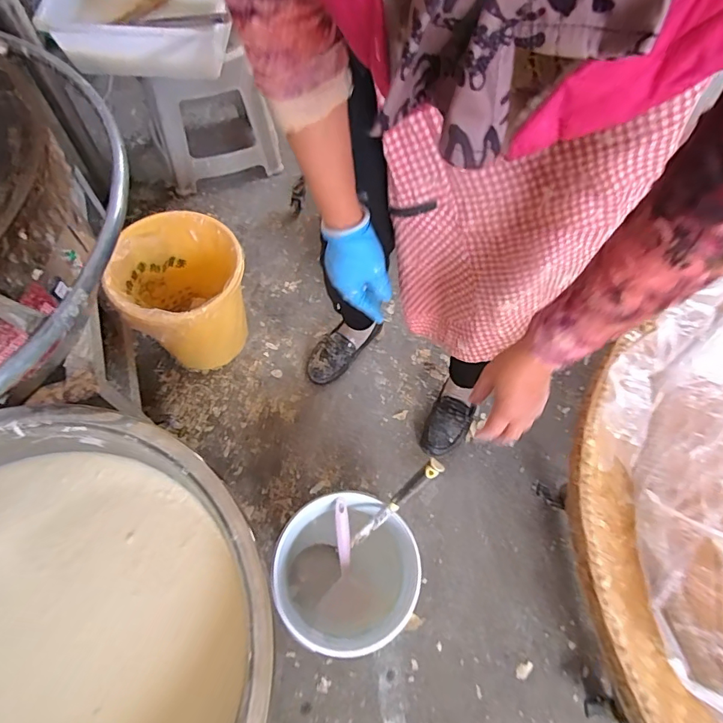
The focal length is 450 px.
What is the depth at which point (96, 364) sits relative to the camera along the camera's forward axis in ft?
2.11

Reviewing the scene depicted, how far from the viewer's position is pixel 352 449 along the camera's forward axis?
96.0cm

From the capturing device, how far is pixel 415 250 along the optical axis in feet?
2.09

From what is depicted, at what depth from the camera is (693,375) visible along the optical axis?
22.65 inches

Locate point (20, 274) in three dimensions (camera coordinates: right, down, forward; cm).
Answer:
(-36.5, -9.4, 48.1)

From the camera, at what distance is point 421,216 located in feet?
1.89

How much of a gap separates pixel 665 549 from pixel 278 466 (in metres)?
0.67

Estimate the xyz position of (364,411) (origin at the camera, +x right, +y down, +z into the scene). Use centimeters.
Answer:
(0.7, 11.0, 99.8)

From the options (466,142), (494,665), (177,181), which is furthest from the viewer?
(177,181)

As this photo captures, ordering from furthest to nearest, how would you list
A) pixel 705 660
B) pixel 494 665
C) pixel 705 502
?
pixel 494 665 > pixel 705 502 > pixel 705 660

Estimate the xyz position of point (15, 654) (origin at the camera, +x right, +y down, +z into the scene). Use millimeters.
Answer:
(-397, 336, 516)

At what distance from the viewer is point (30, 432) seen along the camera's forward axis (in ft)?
1.82

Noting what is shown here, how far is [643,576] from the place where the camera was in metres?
0.51

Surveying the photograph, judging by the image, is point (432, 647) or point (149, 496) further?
point (432, 647)

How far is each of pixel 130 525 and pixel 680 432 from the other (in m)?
0.70

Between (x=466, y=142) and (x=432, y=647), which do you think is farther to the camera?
(x=432, y=647)

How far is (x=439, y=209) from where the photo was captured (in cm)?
55.8

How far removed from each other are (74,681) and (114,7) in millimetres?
1303

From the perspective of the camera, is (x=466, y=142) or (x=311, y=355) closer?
(x=466, y=142)

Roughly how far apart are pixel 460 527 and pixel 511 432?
17.68 inches

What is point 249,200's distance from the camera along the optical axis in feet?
4.05

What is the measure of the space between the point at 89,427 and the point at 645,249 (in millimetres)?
620

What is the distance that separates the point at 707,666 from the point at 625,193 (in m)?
0.50
